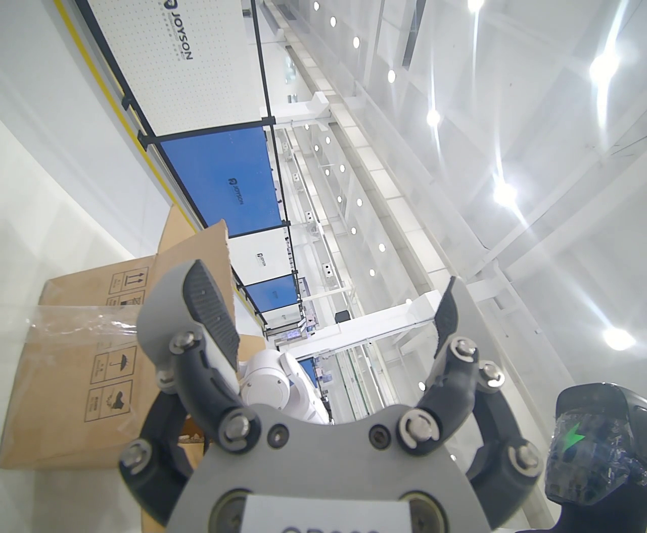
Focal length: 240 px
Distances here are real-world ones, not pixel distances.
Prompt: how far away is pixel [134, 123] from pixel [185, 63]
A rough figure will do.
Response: 0.7 meters

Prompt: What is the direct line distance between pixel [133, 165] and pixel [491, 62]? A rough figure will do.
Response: 5.9 meters

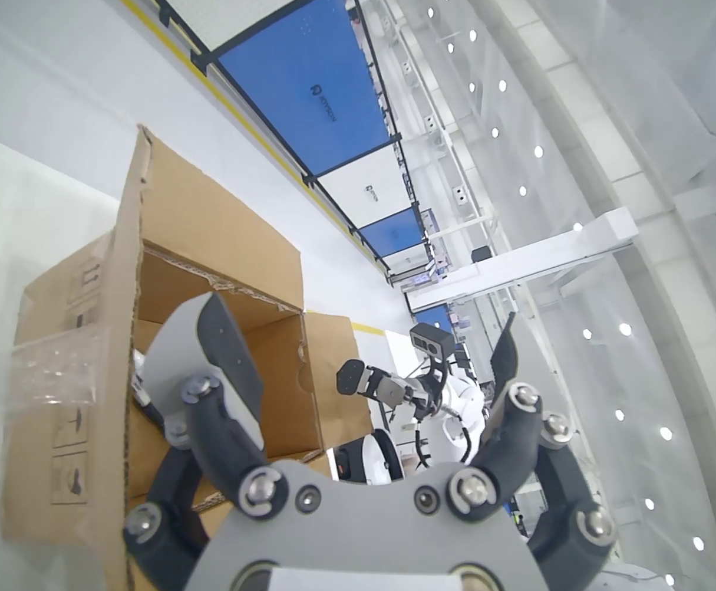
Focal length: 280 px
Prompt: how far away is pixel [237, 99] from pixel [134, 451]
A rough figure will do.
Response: 2.7 meters

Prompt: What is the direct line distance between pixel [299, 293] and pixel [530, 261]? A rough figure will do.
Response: 6.3 meters

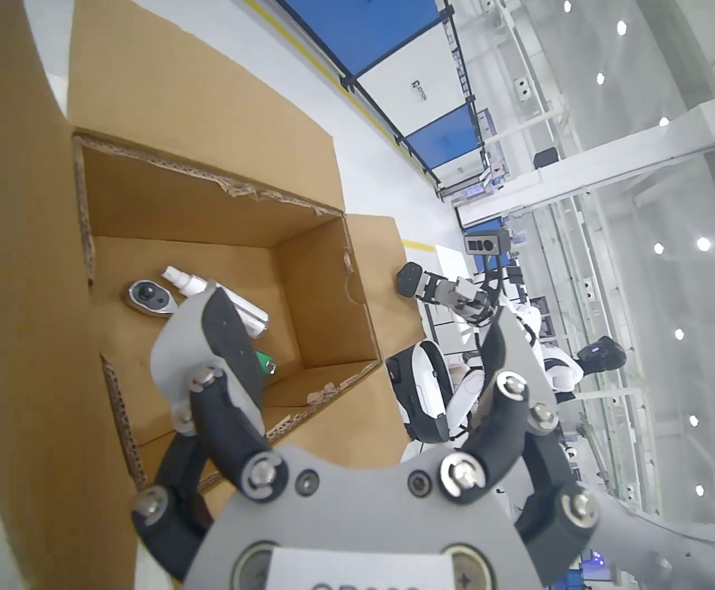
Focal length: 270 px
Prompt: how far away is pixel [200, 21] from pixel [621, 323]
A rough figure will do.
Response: 8.2 meters

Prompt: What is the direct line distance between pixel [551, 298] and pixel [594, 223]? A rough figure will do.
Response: 1.9 meters

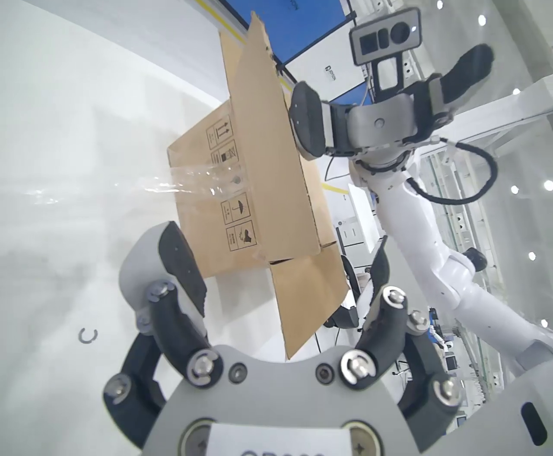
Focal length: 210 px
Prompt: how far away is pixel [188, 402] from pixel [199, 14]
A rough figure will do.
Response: 2.5 meters

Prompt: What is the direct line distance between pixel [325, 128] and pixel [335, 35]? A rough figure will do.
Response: 3.3 meters

